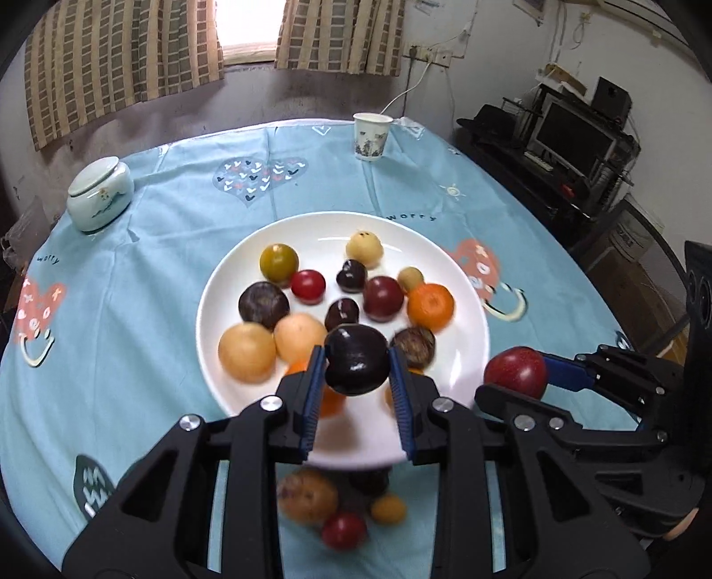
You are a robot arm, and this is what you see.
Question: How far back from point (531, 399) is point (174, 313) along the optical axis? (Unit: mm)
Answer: 129 millimeters behind.

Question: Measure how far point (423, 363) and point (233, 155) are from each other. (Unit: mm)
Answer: Around 482 millimeters, point to point.

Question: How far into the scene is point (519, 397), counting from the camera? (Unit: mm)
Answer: Close to 105 millimeters.

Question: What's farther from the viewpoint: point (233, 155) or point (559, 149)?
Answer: point (559, 149)

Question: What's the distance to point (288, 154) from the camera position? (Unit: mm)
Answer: About 458 millimeters from the camera.

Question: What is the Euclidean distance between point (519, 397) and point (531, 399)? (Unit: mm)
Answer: 7 millimeters or so.

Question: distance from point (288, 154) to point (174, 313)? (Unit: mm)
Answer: About 356 millimeters.

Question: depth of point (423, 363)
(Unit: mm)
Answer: 211 millimeters, roughly.

